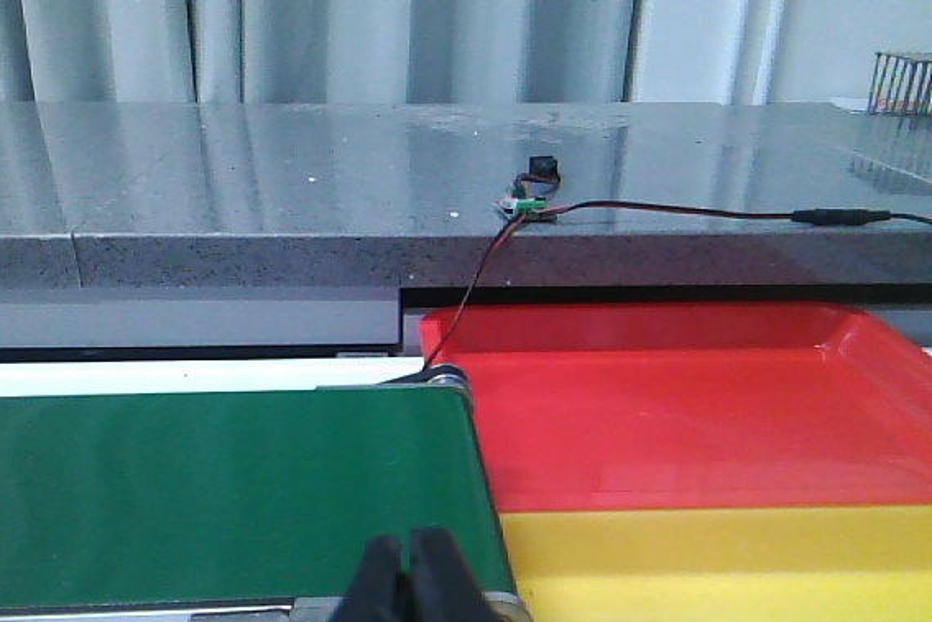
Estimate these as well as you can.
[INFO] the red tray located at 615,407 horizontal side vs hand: right
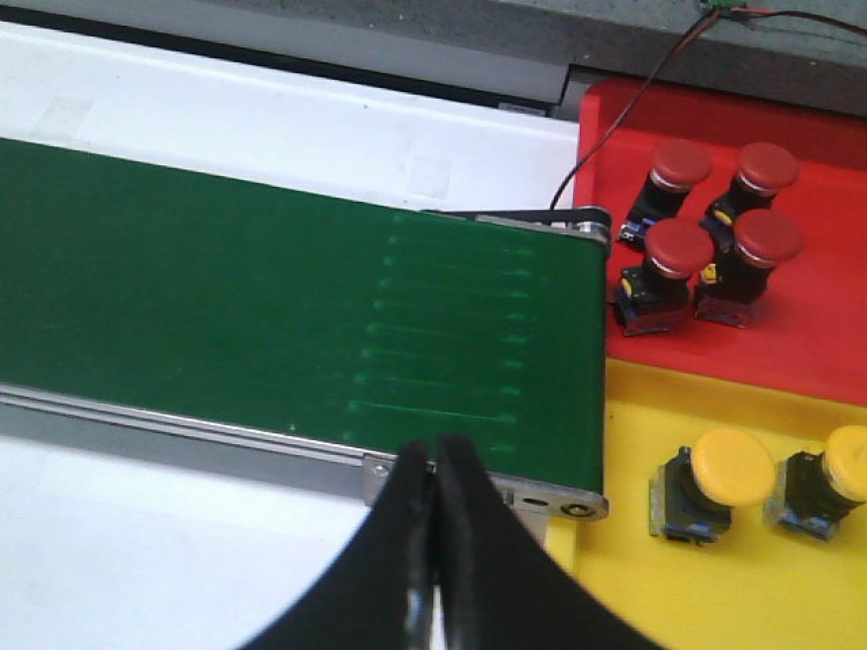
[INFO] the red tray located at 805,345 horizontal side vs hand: right
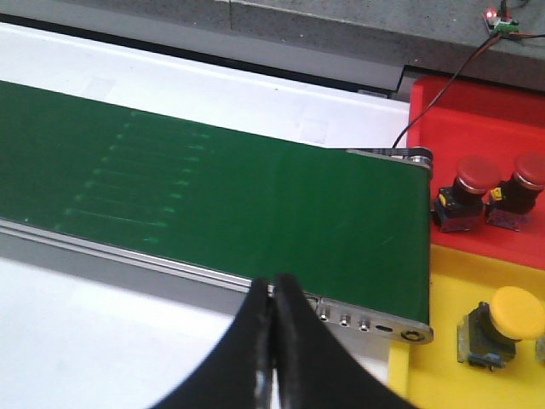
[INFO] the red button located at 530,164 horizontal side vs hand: right
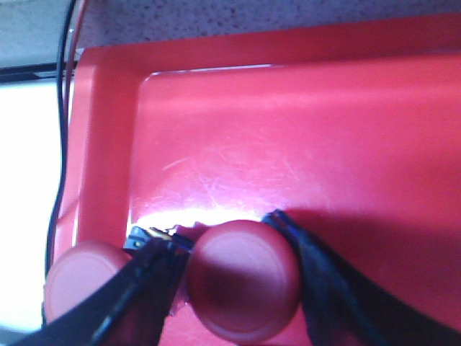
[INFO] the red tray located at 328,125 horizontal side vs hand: right
